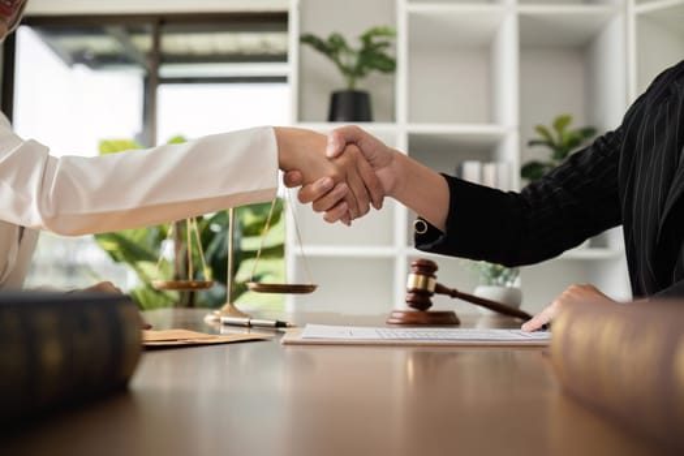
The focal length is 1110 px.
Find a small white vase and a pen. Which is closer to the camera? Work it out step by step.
Small white vase: at (499, 296), depth ≈ 187.3 cm
Pen: at (254, 322), depth ≈ 136.0 cm
Depths: 136.0 < 187.3
Closer: pen
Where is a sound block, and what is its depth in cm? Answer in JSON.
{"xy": [424, 317], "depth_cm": 148.7}
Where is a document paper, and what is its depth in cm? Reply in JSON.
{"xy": [413, 335], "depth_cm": 121.8}
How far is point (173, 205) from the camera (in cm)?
132.5
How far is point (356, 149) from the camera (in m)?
1.628
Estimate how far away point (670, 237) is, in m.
1.369
